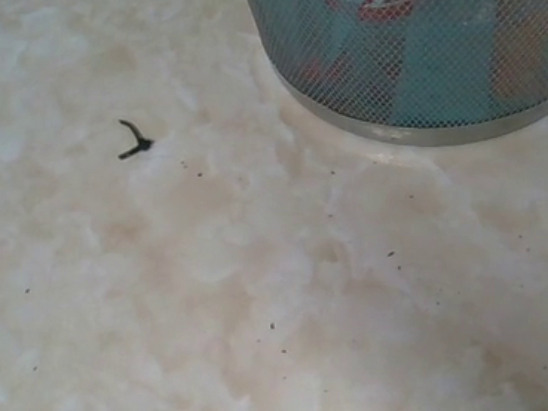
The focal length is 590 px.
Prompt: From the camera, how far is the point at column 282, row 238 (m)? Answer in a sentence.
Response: Relative to the camera, the point at column 282, row 238 sits at a depth of 0.310 m.

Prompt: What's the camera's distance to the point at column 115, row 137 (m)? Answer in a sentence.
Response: The point at column 115, row 137 sits 0.368 m from the camera.

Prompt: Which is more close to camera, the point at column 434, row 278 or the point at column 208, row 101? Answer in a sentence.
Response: Out of the point at column 434, row 278 and the point at column 208, row 101, closest to the camera is the point at column 434, row 278.

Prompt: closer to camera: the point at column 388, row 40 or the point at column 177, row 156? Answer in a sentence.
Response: The nearer to the camera, of the point at column 388, row 40 and the point at column 177, row 156, is the point at column 388, row 40.

